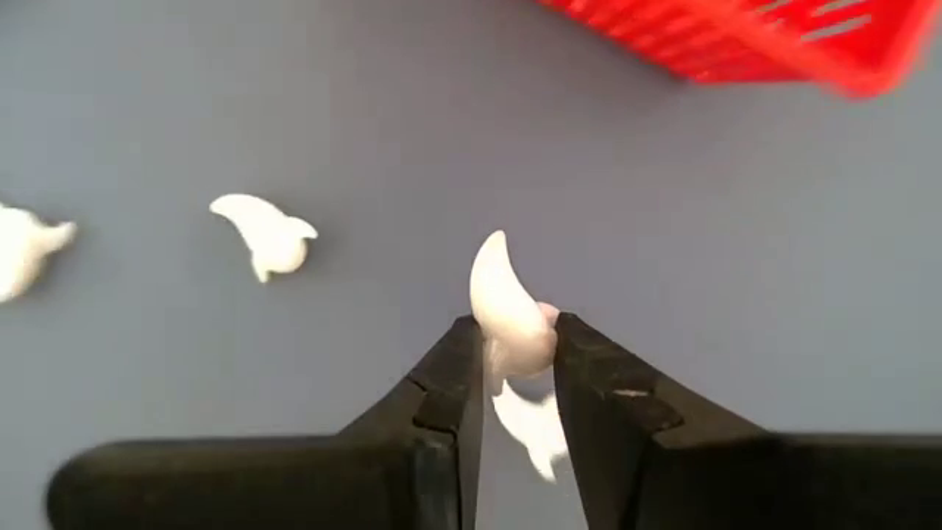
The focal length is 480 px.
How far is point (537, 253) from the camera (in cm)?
15.9
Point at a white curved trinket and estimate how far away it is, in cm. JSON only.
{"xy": [275, 233], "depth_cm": 14.6}
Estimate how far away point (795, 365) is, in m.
0.172
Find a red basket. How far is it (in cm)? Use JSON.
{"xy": [797, 39], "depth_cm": 9.9}
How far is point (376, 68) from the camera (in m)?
0.147
